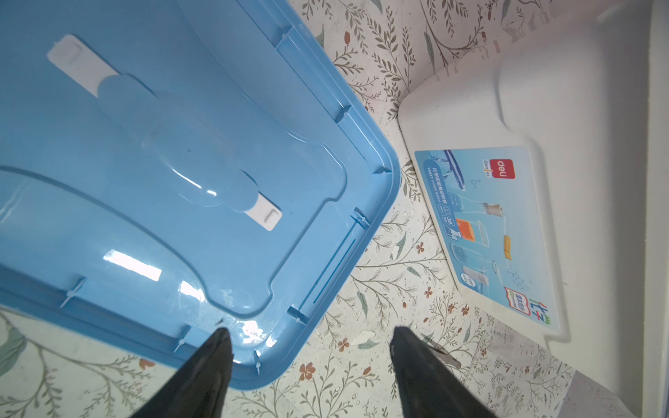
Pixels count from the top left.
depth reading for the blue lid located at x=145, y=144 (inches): 6.1
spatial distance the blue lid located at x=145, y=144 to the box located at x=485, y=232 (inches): 11.3
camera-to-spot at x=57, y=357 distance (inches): 6.1
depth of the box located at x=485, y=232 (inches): 8.7
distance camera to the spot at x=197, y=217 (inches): 6.9
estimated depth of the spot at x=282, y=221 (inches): 8.0
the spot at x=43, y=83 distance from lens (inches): 5.2
